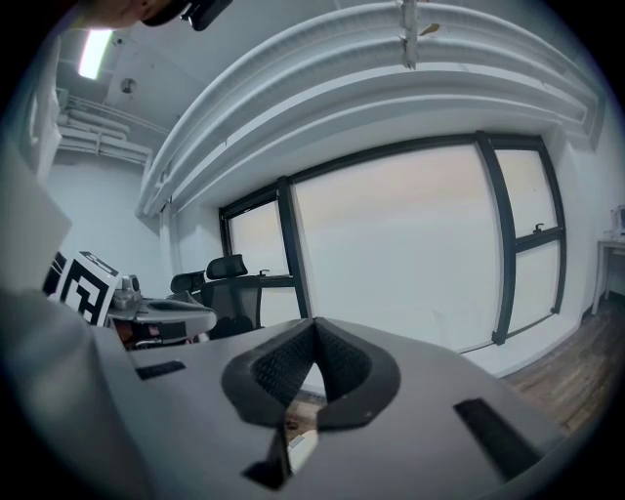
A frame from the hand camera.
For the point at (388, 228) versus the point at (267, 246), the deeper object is the point at (267, 246).
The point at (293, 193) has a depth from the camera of 127 cm.
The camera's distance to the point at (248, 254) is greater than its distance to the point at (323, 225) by 33 cm.
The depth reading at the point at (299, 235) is 127 cm.
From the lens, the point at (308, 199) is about 124 cm away.
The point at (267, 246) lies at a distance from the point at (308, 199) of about 60 cm.
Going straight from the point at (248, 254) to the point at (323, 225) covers 89 cm.
